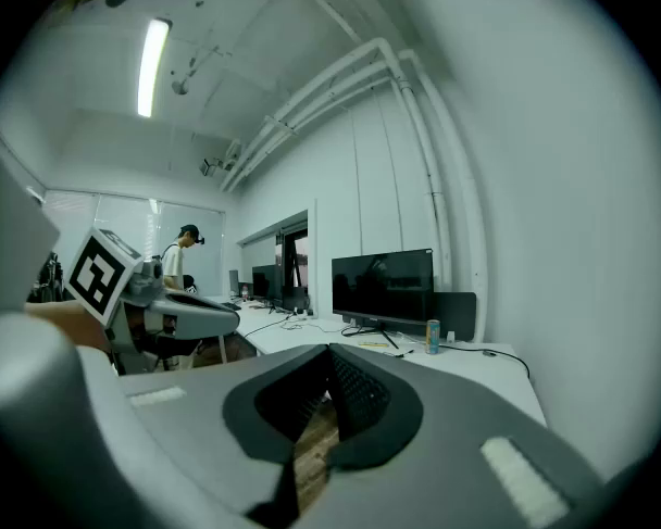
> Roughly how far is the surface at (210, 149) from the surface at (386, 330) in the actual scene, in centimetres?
It comes to 398 cm.
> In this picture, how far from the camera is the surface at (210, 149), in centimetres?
Depth: 233 cm.
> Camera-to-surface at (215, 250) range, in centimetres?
Roughly 265 cm.
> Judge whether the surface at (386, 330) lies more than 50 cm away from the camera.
yes
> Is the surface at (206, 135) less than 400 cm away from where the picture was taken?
yes
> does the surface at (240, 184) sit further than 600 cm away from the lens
no
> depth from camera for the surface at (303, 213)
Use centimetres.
Its depth is about 166 cm.
